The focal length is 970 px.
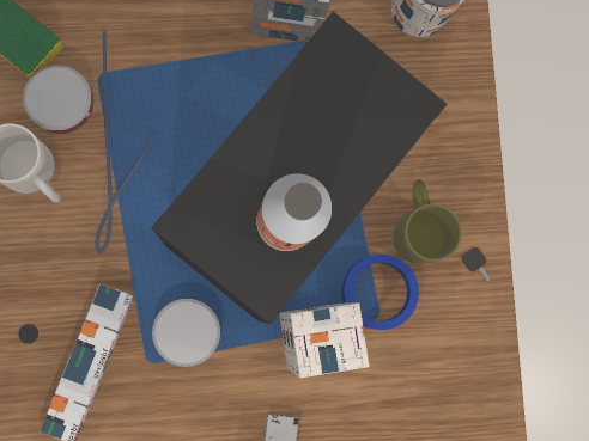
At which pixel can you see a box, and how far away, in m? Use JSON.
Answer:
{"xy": [290, 1], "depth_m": 1.139}

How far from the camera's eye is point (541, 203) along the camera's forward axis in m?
2.085

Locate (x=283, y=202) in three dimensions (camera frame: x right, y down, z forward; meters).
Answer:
(-0.009, -0.015, 0.809)

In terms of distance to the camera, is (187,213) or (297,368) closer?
(187,213)

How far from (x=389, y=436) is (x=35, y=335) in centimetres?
47.3

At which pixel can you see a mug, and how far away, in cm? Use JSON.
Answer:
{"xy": [426, 230], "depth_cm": 128.7}

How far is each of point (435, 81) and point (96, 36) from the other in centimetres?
45.8

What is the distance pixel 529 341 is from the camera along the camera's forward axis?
6.744ft

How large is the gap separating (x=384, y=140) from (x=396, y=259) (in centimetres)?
30.6

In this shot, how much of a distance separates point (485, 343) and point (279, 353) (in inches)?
10.79

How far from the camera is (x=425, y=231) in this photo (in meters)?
1.286

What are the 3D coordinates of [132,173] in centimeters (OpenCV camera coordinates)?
(-21.1, -6.1, 126.1)

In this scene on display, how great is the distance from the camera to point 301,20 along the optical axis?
1207mm

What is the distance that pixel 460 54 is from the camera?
131.7 cm

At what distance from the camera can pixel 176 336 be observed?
1216 millimetres

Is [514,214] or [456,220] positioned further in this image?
[514,214]

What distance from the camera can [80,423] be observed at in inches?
47.31

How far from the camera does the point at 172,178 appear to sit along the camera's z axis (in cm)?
126.9

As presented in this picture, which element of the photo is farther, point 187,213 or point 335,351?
point 335,351
